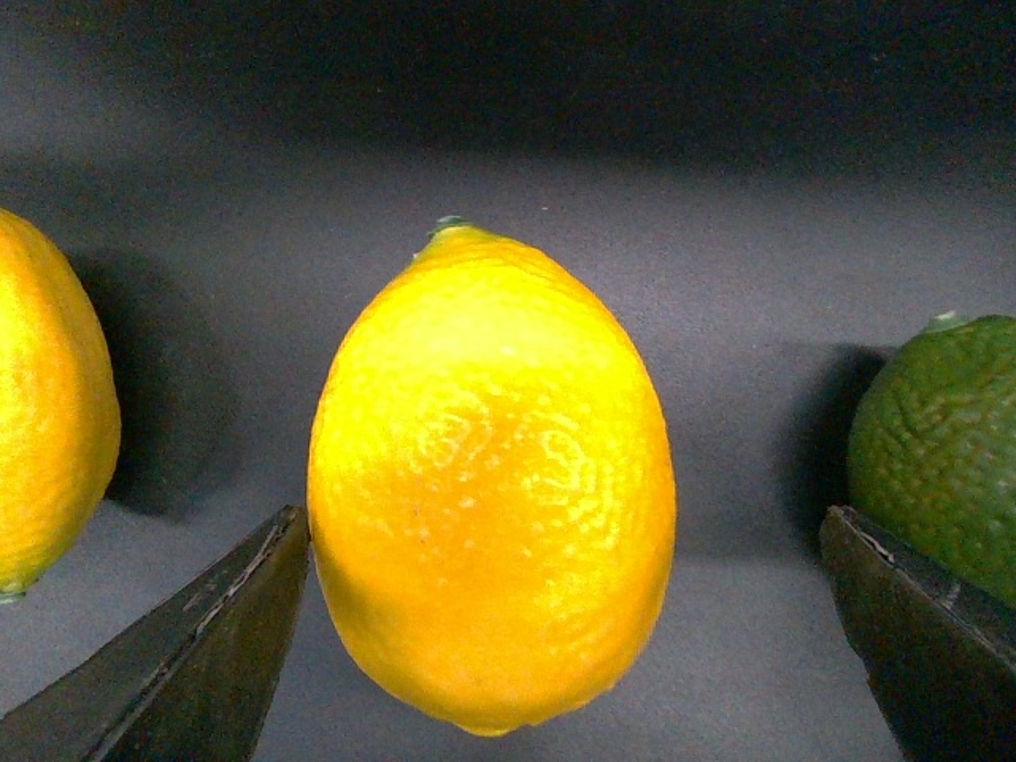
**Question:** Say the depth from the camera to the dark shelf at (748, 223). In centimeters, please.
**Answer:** The range from the camera to the dark shelf at (748, 223) is 14.7 centimeters.

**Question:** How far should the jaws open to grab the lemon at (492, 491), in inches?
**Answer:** The lemon at (492, 491) is approximately 2.4 inches in width.

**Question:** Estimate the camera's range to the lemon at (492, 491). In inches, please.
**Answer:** From the viewpoint of this photo, the lemon at (492, 491) is 3.3 inches away.

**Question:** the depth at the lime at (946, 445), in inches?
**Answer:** In this image, the depth of the lime at (946, 445) is roughly 4.3 inches.

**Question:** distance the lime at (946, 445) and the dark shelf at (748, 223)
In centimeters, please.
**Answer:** The distance from the lime at (946, 445) to the dark shelf at (748, 223) is 6.5 centimeters.

